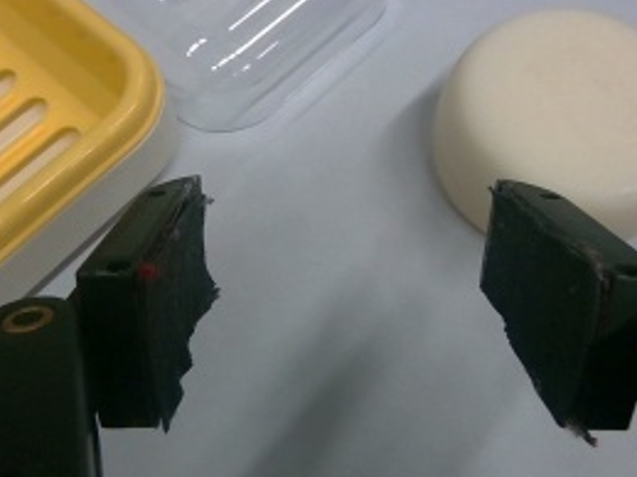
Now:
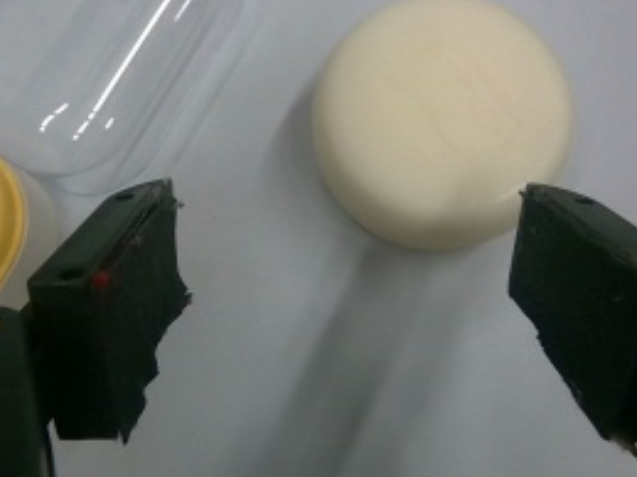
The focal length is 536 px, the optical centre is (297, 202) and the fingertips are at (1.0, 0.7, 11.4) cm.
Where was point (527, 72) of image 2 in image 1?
out of view
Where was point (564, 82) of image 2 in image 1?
out of view
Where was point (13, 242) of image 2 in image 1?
[127, 144]
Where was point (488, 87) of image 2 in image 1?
[625, 90]
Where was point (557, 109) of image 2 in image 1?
out of view
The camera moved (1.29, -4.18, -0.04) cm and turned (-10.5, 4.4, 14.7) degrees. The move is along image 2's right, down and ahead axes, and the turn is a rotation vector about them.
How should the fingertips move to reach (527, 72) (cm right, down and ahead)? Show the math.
In image 1: out of view, so can't triangulate
Depth by eye ≈ 13.0 cm
Right of the camera = (x − centre x) × depth ÷ focal length = (527 − 297) × 13.0 ÷ 536 = 5.6 cm
Down from the camera = (y − centre y) × depth ÷ focal length = (72 − 202) × 13.0 ÷ 536 = -3.2 cm
From the fingertips = (right, down, depth) − fingertips = (5.6, -3.2, 13.0) − (1.0, 0.7, 11.4) = (4.6, -3.9, 1.6) cm
Between the fingers? no
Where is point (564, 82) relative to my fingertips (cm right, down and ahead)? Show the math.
In image 1: out of view, so can't triangulate
Depth by eye ≈ 13.1 cm
Right of the camera = (x − centre x) × depth ÷ focal length = (564 − 297) × 13.1 ÷ 536 = 6.5 cm
Down from the camera = (y − centre y) × depth ÷ focal length = (82 − 202) × 13.1 ÷ 536 = -2.9 cm
From the fingertips = (right, down, depth) − fingertips = (6.5, -2.9, 13.1) − (1.0, 0.7, 11.4) = (5.5, -3.6, 1.7) cm
Between the fingers? no
